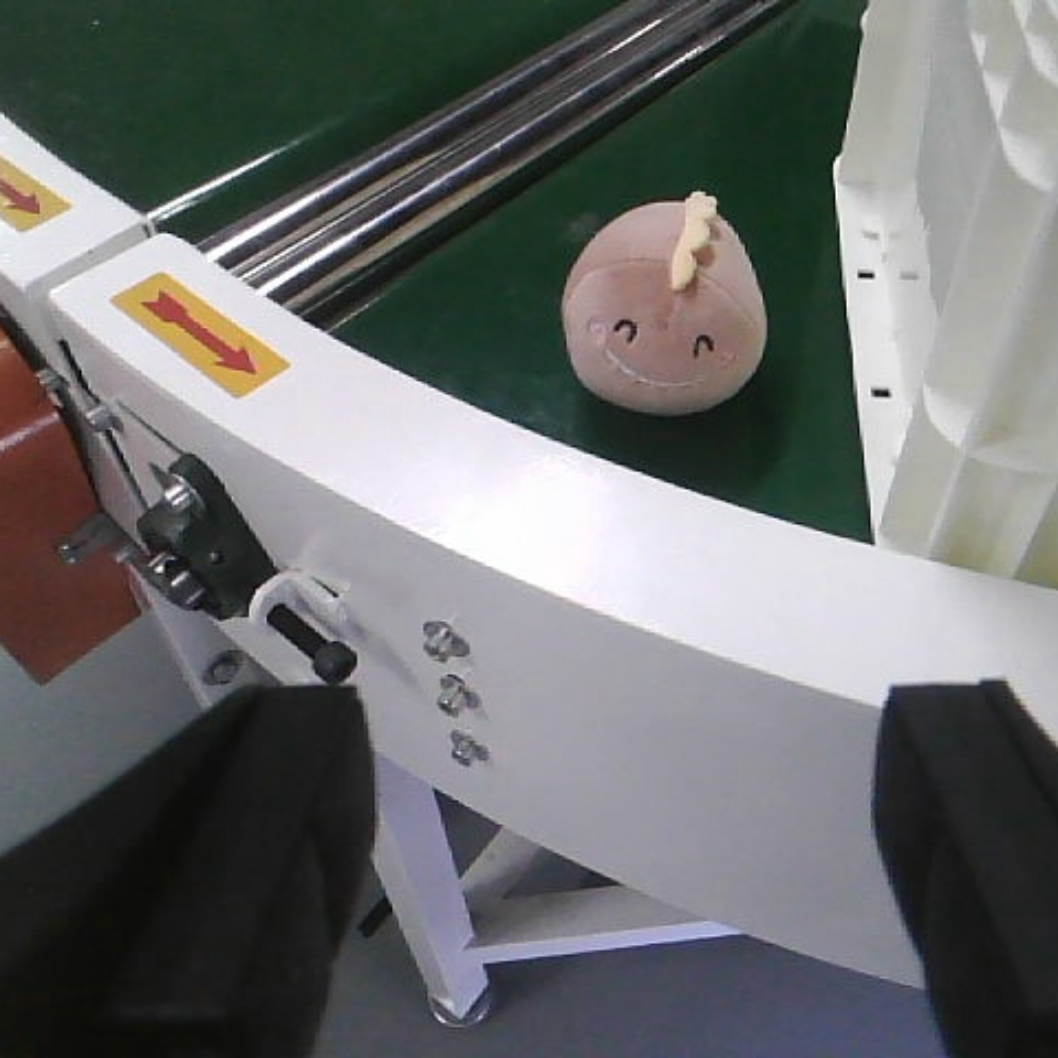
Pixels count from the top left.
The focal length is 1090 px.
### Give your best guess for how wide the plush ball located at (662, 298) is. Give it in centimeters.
7.7 cm

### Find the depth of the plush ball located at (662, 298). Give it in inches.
15.9 in

